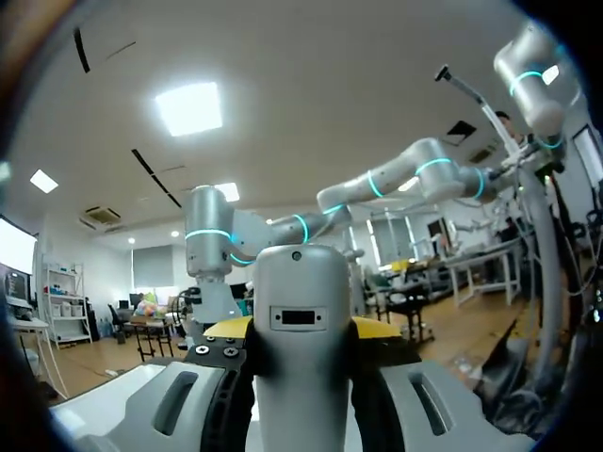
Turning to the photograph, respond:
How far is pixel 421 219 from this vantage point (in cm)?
488.4

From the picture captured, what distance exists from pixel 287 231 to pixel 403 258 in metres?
4.640

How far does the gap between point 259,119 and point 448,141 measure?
119.98 inches

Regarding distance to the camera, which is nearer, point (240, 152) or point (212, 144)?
point (212, 144)

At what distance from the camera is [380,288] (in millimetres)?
2289

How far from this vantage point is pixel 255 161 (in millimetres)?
2578

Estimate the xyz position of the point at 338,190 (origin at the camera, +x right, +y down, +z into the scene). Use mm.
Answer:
(114, -149, 685)

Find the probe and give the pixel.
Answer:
(301, 339)

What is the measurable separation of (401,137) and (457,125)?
41.72 inches

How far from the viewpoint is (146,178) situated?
210.9cm

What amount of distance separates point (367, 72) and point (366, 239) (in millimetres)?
4144

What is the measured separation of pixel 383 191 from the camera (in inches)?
23.72

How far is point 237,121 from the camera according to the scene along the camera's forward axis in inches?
71.59

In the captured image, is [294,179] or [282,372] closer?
[282,372]

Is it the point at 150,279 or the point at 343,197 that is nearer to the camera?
the point at 343,197

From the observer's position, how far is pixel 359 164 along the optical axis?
3.081 metres

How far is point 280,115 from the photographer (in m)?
1.872

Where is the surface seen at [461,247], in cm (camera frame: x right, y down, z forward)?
(279.3, 25.5, 280.5)
